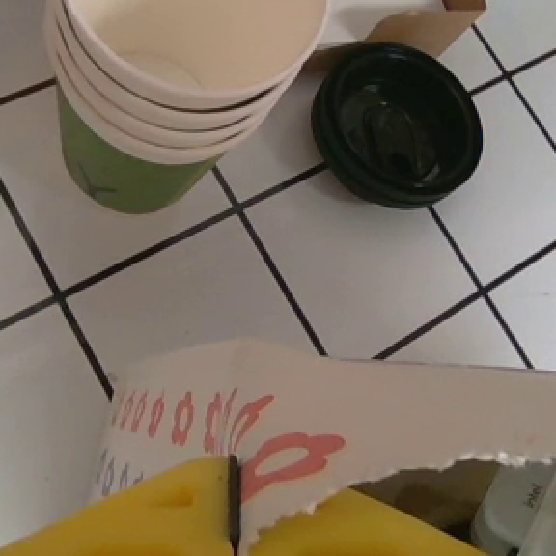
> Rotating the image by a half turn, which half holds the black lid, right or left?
Left.
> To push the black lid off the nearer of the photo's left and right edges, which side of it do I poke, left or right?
Left.
